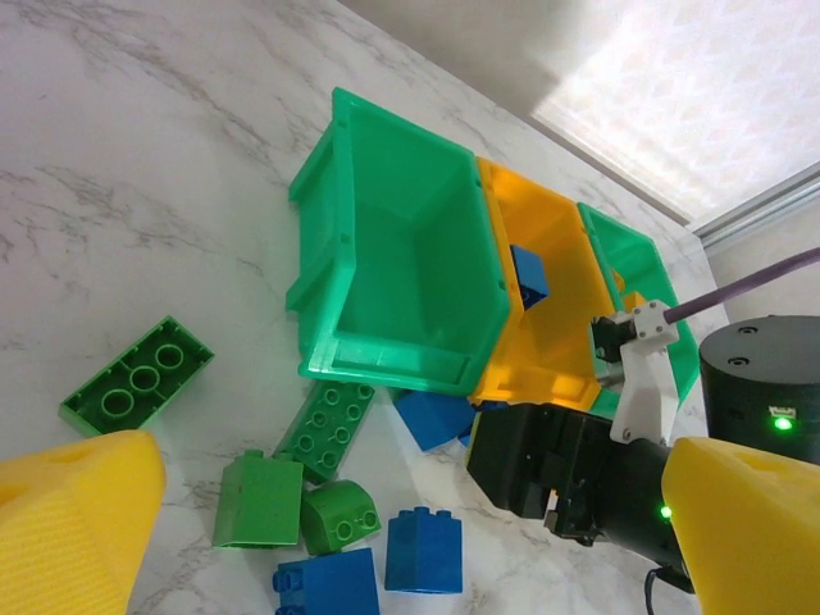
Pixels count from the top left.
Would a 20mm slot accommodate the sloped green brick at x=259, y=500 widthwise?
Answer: No
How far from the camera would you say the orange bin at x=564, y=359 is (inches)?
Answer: 16.3in
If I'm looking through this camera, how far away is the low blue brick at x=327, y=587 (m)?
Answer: 0.235m
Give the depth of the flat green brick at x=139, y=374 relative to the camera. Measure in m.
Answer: 0.241m
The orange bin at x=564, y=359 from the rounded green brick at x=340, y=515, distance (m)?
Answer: 0.235m
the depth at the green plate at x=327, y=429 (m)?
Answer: 0.283m
